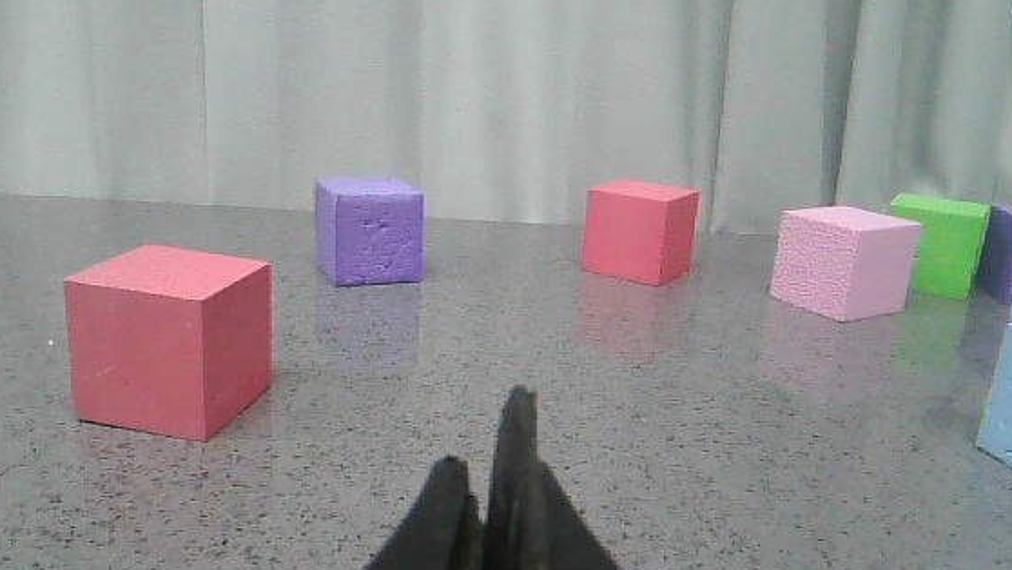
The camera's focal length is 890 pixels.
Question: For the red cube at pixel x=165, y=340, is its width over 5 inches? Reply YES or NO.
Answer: NO

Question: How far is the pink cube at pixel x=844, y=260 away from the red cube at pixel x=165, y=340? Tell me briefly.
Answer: About 16.0 inches apart.

